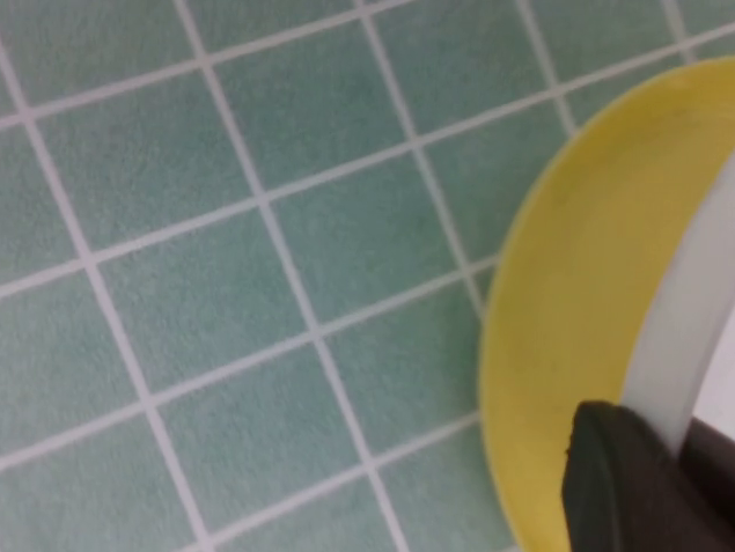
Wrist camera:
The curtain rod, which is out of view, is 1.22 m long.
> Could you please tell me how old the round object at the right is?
Can't tell from the photo.
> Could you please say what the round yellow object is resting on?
The round yellow object is on a green surface with a grid of pale lines.
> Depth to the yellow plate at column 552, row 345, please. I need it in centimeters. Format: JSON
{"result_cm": 23.9}
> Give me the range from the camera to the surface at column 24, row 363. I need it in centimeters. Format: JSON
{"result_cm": 21.4}
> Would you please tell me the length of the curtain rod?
1.22 m
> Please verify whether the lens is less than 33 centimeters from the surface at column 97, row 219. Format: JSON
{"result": true}
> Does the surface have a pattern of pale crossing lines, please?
Yes, it does.
